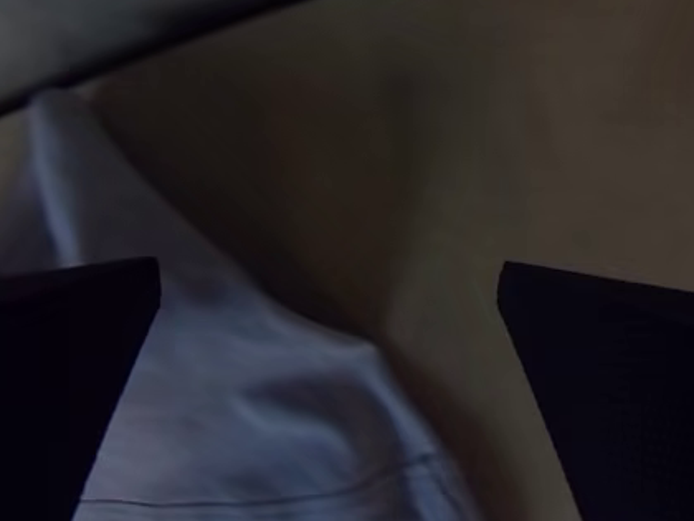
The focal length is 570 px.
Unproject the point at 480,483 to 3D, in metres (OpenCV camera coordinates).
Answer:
(0.039, 0.069, 0.159)

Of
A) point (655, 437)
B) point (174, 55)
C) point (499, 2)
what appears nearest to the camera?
point (655, 437)

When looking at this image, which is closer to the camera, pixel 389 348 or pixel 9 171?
pixel 389 348

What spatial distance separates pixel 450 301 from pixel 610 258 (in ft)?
0.156

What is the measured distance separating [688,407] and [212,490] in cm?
15.5

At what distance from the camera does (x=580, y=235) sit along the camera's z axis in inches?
5.99

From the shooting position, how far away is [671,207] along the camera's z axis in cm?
14.6

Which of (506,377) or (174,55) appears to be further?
(174,55)

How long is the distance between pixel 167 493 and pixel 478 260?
0.129 metres

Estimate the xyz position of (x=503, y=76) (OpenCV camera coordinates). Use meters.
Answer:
(0.046, -0.052, 0.156)

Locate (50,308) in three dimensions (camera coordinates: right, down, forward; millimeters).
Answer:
(-42, 9, 73)

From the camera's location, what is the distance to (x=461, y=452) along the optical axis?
160 millimetres

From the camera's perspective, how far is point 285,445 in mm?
170

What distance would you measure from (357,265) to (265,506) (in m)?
0.085

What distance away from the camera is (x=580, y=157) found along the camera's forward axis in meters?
0.152

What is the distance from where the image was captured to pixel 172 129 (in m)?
0.179

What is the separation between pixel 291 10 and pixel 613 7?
0.104 metres

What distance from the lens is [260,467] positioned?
0.172m

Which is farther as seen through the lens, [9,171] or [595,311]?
[9,171]

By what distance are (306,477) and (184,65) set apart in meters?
0.140

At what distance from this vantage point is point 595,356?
81 mm

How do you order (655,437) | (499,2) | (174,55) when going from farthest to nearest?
(174,55)
(499,2)
(655,437)

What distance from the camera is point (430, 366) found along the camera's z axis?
6.36 inches
